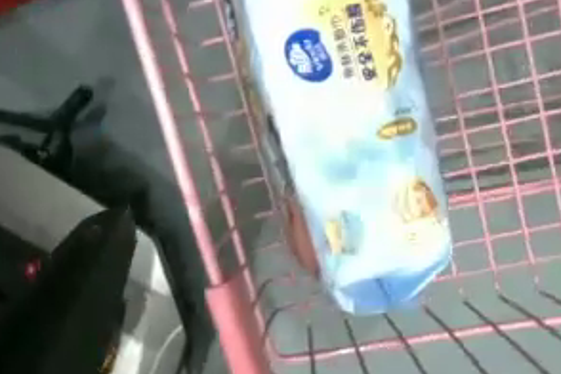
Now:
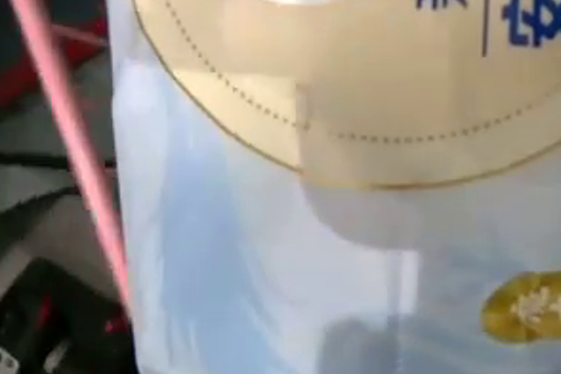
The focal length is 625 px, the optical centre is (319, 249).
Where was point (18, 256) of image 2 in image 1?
out of view
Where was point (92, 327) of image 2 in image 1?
[12, 268]
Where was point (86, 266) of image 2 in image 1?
[8, 212]
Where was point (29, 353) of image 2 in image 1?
out of view
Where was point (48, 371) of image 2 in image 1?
out of view
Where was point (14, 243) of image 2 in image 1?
out of view
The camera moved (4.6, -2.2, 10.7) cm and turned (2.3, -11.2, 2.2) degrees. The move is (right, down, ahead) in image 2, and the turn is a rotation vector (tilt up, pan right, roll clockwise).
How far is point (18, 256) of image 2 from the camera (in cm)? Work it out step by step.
Same point in image 1: out of view, so can't triangulate
Estimated depth ≈ 78.2 cm
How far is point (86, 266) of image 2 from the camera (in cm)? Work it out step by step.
Same point in image 1: (8, 212)
Lens distortion: small
With the camera's turn undone = (8, 212) rotated by (-2.3, 11.2, -2.2) degrees = (148, 248)
Disparity in x = 148 - 86 = 62 px
Pixels from centre = 148 - 319 = -171 px
Depth = (focal length * move right - pixels from centre * move ahead) / disparity = (625 * 4.6 - (-171) * 10.7) / 62 = (2875 - (-1829.7)) / 62 = 4704.7 / 62 = 75.9 cm
